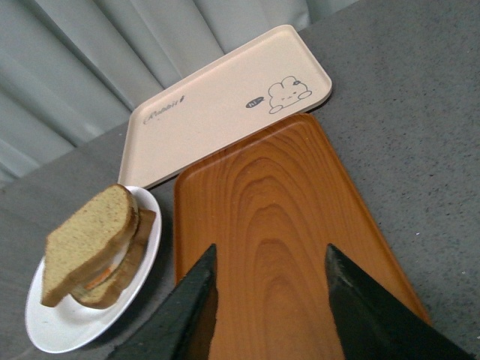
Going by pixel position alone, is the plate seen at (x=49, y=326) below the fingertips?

Yes

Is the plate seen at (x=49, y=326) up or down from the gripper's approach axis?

Down

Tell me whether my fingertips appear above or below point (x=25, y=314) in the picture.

Above

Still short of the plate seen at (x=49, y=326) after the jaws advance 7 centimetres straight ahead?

Yes

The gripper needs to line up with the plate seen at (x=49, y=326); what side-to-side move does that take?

Left by 0.245 metres

